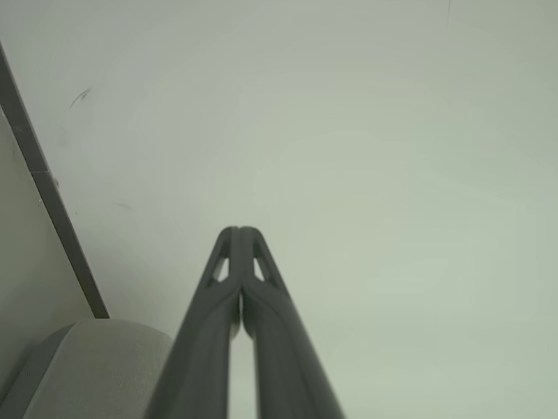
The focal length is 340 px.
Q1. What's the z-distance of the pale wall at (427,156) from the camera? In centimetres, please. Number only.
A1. 79

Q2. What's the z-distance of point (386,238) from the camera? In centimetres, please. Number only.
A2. 91

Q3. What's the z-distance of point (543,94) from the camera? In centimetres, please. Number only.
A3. 73

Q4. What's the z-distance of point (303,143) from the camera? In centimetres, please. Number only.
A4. 77

